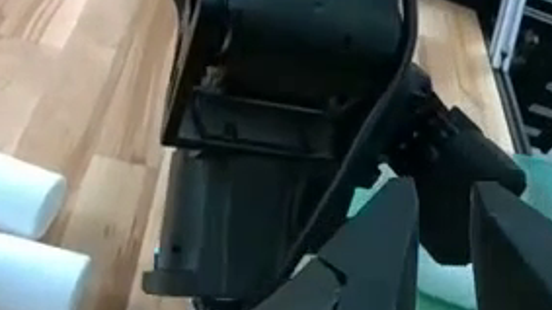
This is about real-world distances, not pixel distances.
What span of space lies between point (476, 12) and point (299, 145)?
0.560 meters

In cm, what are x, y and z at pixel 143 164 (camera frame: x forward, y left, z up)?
(45.2, 8.7, -0.6)

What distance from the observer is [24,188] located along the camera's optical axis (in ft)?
1.225

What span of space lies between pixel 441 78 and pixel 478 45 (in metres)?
0.101

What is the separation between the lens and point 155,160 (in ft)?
1.500

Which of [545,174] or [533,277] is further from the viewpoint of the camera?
[545,174]

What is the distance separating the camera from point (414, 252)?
0.087m

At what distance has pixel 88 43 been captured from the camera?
1.669ft

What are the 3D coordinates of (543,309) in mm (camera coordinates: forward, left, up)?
(65, -28, -17)

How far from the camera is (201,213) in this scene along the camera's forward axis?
257 millimetres

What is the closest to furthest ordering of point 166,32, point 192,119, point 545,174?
1. point 192,119
2. point 545,174
3. point 166,32

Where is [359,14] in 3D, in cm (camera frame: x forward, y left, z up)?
(21.8, -3.0, 4.9)

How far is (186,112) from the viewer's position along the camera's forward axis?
0.799ft

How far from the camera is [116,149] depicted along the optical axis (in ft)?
1.487

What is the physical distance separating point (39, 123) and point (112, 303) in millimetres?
137

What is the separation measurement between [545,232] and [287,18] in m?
0.147

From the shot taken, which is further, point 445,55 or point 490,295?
point 445,55

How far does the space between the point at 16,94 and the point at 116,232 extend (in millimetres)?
125

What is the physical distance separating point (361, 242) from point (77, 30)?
475 mm

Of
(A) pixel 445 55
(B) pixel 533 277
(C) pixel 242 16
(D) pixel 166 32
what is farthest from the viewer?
(A) pixel 445 55

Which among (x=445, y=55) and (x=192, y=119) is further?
(x=445, y=55)

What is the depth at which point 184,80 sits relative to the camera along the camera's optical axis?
234mm

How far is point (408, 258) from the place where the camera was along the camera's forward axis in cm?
8.1
